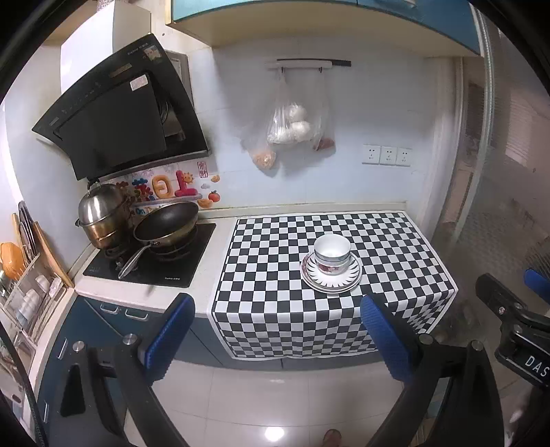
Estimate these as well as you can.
The distance from the camera to the spot at (373, 382) comes out to 0.963 metres.
The estimated distance from the spot at (298, 191) to the spot at (334, 252) is 0.472 metres.
The front-to-back separation from the spot at (226, 111) back to the spot at (172, 385) is 0.230 metres.
Seen from the camera, the spot at (222, 78) lies at a depth of 0.698 metres.
Taking depth into account, the spot at (373, 382) and the spot at (172, 385) are 1.313 metres apart.
The distance from the camera to the spot at (237, 360) is 0.992 metres.
Depth comparison of the spot at (334, 252) and the spot at (298, 191): the farther is the spot at (298, 191).
